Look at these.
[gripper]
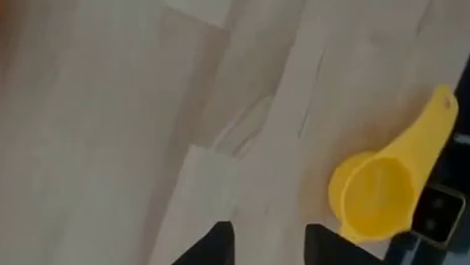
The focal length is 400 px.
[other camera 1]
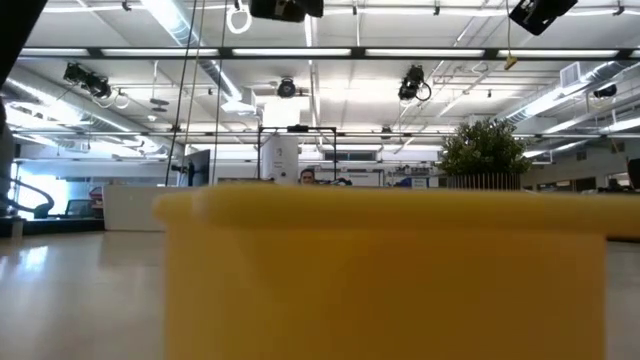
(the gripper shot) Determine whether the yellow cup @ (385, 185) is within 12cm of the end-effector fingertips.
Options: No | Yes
No
